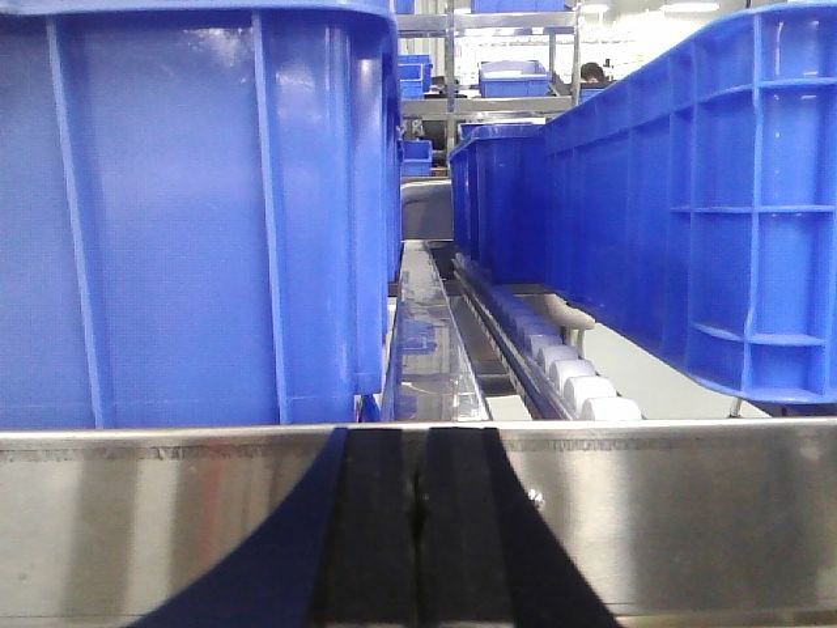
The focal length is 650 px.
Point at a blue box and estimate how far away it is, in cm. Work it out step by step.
Location: (693, 234)
Opposite edges: (691, 38), (691, 376)
Size in the image = 376 - 38 = 338 px
True size: about 15.4 cm
Depth = focal length * true size / size in the image = 650 * 15.4 / 338 = 29.6 cm
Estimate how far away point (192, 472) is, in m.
0.238
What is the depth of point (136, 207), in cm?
23.4
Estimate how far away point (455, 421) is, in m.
0.275
